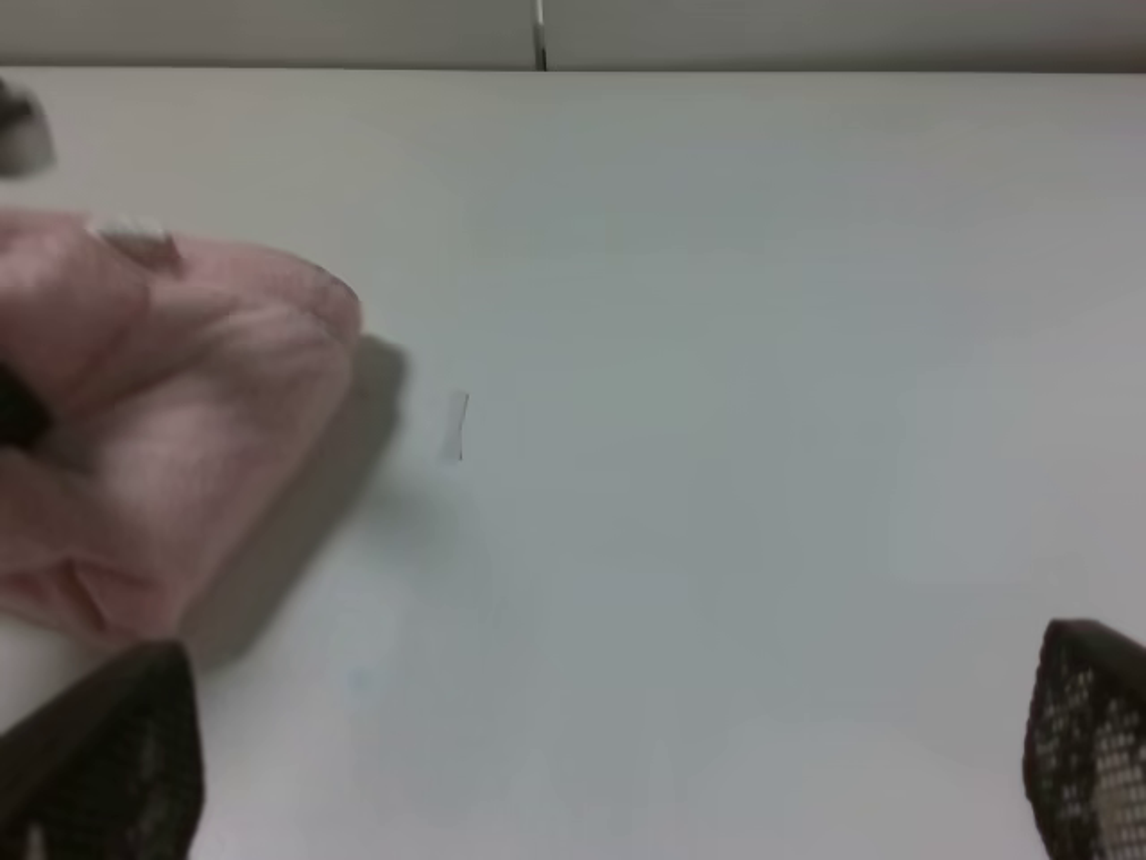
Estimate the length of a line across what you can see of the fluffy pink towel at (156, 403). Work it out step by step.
Real span: about 17.1 cm
Edge pixels: (115, 644), (185, 238)
Span in the image = sqrt((185 - 115)^2 + (644 - 238)^2) = 412 px
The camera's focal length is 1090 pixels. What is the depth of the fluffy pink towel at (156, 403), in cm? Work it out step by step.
Depth = focal length * real span / span in the image = 1090 * 17.1 / 412 = 45.2 cm
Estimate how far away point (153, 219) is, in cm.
60.3
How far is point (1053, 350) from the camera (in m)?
0.518
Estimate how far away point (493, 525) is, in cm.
46.2
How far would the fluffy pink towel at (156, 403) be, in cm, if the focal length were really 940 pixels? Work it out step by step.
Depth = focal length * real span / span in the image = 940 * 17.1 / 412 = 39.0 cm
